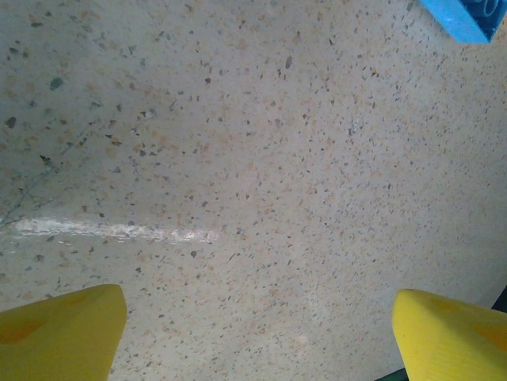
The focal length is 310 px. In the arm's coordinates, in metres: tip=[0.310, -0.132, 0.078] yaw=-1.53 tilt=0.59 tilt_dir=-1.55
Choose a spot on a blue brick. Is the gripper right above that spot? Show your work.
Blue brick: pixel (466, 17)
Where the gripper would land: (177, 207)
Gap right in the image ≈ 0.162 m
Gap up in the image ≈ 0.078 m
Image right, in the arm's axes = (cos(yaw), sin(yaw)) = (cos(-1.53), sin(-1.53)) = (0.041, -0.999)
Image up, in the arm's axes = (-sin(yaw), cos(yaw)) = (0.999, 0.041)
Move = gap right × image right + gap up × image up = 0.162 × (0.041, -0.999) + 0.078 × (0.999, 0.041) = (0.085, -0.159) m
New position = tip + move = (0.310, -0.132) + (0.085, -0.159) = (0.395, -0.291) m
Length of the move = √(0.085² + (-0.159)²) = 0.180 m
Lined up (within 0.02 m)? 0.180 ≥ 0.02, so no
